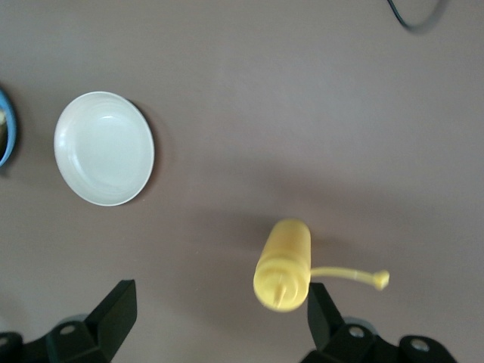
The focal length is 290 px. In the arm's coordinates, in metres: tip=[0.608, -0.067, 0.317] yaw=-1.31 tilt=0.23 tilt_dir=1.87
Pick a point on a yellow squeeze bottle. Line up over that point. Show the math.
Yellow squeeze bottle: pixel (283, 270)
Spot straight below the gripper: (280, 195)
Error right in the picture ≈ 0.018 m
Error up in the picture ≈ -0.056 m
Picture right, in the arm's axes = (cos(yaw), sin(yaw)) = (cos(-1.31), sin(-1.31)) = (0.258, -0.966)
Picture up, in the arm's axes = (-sin(yaw), cos(yaw)) = (0.966, 0.258)
Move = error right × picture right + error up × picture up = 0.018 × (0.258, -0.966) + (-0.056) × (0.966, 0.258) = (-0.049, -0.032) m
Target = tip + move = (0.608, -0.067) + (-0.049, -0.032) = (0.559, -0.099) m
Length of the move = √((-0.049)² + (-0.032)²) = 0.059 m
Already lined up (within 0.02 m)? 0.059 ≥ 0.02, so no
